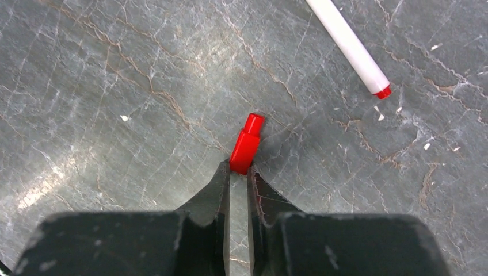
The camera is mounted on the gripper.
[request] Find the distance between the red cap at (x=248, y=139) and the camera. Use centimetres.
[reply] 13.9cm, roughly.
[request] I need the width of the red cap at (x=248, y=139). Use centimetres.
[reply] 1.2cm or so.
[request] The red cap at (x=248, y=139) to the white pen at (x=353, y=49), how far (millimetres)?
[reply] About 71mm, straight-line.
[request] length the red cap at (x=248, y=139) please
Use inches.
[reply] About 1.4in.
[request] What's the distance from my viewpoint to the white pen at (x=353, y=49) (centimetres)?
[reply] 12.6cm.
